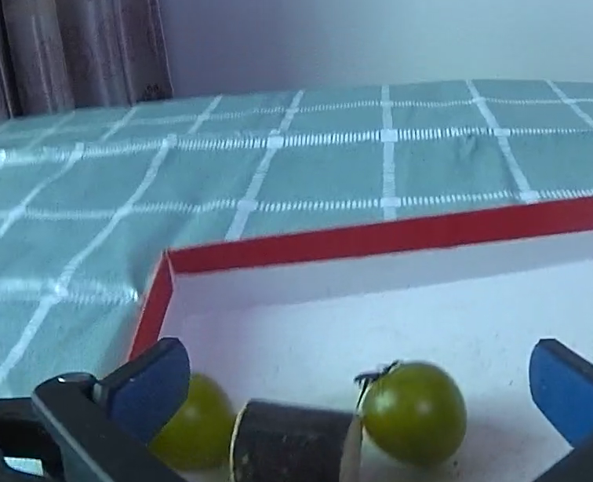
Query: Which of the spot at (28, 282) and the spot at (549, 100) is at the greater distance from the camera? Return JSON.
Result: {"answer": "spot at (549, 100)"}
Query: What is the distance between the camera and the spot at (172, 214)? I need it in inches. Return JSON.
Result: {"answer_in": 14.9}
Query: Which is farther from the spot the photo was taken from, the spot at (473, 183) or the spot at (197, 246)? Return JSON.
Result: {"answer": "spot at (473, 183)"}
Query: Distance from camera to the spot at (87, 290) minus distance to the spot at (469, 364): what is it? I need it in inches. Return JSON.
Result: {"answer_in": 3.2}
Query: How distant is the spot at (197, 246) from the spot at (87, 290)? I need it in inches. Return JSON.
Result: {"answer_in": 3.2}
